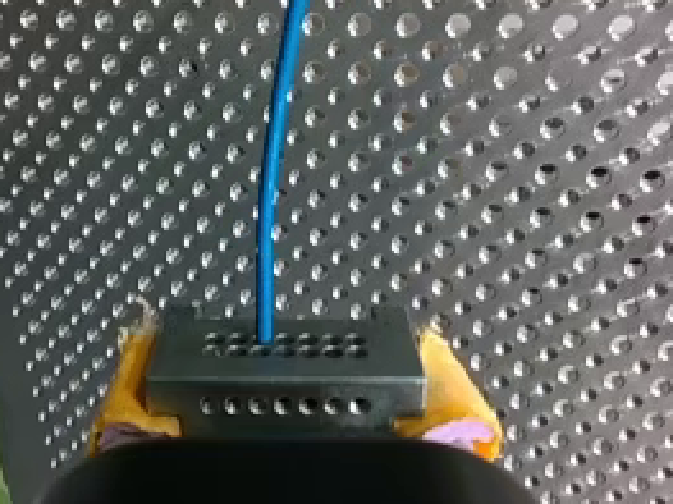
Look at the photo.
Give the 3D distance separating the point at (147, 134) and the point at (321, 408).
1) 0.29 m
2) 0.42 m
1) 0.29 m
Is the point at (113, 162) located more distant from the camera compared to the point at (321, 408)?
1) No
2) Yes
2) Yes
Checking: how far is the point at (70, 108) from the point at (318, 70)?
1) 0.09 m
2) 0.13 m
2) 0.13 m
what depth is the point at (70, 108) at
1) 0.22 m
2) 0.38 m
2) 0.38 m
If you measured straight from the point at (113, 162) to the point at (129, 167) with a ruler, what would you get, in m? A rough figure will do.
0.01 m.
